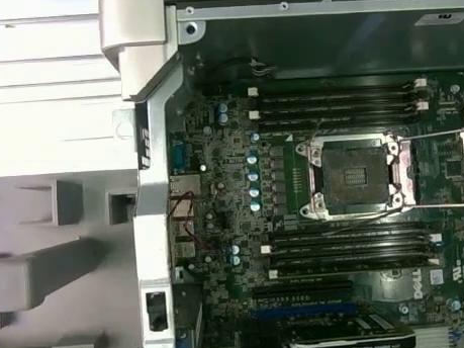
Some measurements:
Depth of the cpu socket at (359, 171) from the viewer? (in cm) 35.8 centimeters
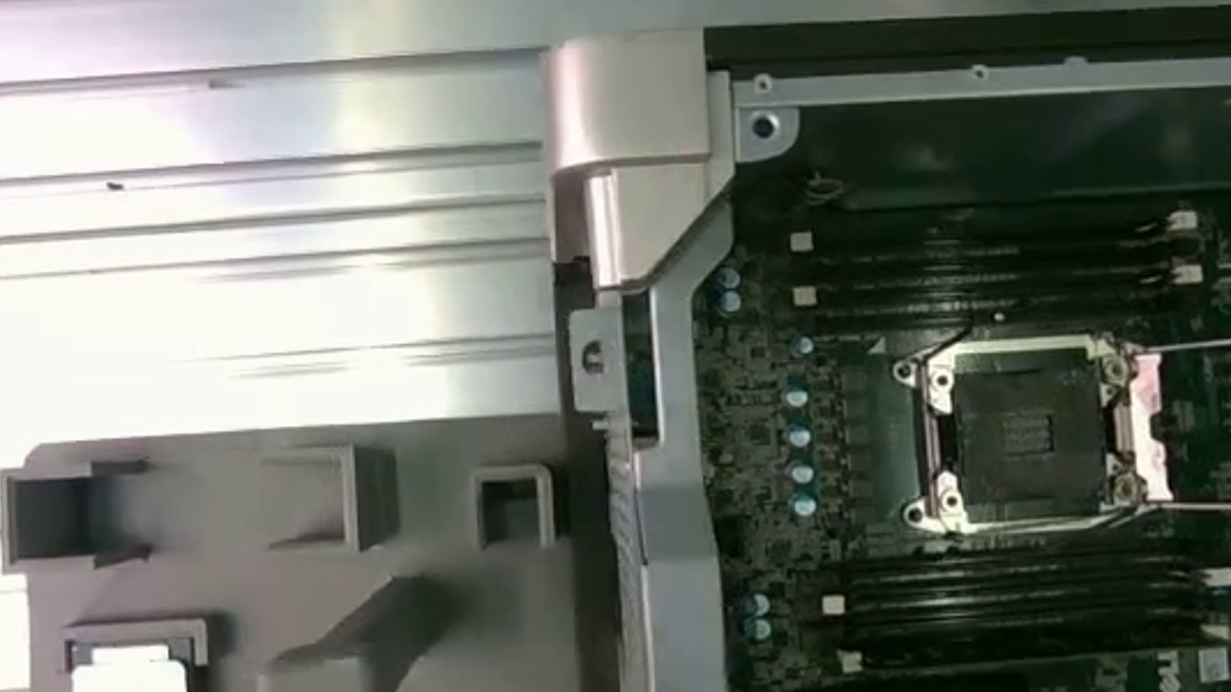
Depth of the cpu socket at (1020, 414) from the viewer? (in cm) 35.4 centimeters
